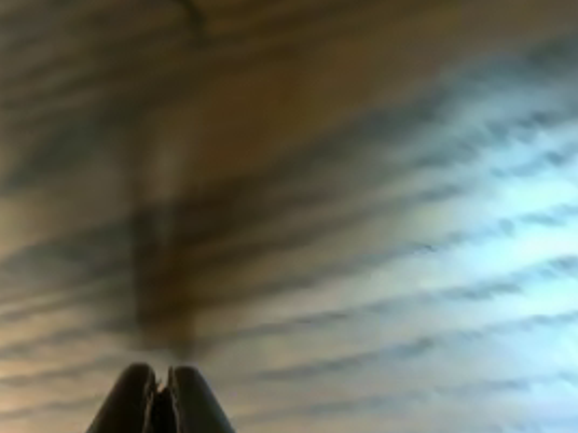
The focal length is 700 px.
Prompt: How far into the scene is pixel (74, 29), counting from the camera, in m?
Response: 0.063m or so.

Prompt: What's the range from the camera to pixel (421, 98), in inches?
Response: Pixel (421, 98) sits about 2.6in away.

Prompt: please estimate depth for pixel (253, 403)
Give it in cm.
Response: About 10.9cm from the camera.

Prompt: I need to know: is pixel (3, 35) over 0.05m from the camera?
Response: yes

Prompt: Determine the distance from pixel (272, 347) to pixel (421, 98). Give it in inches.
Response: Close to 1.8in.

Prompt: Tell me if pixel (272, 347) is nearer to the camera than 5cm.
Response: no

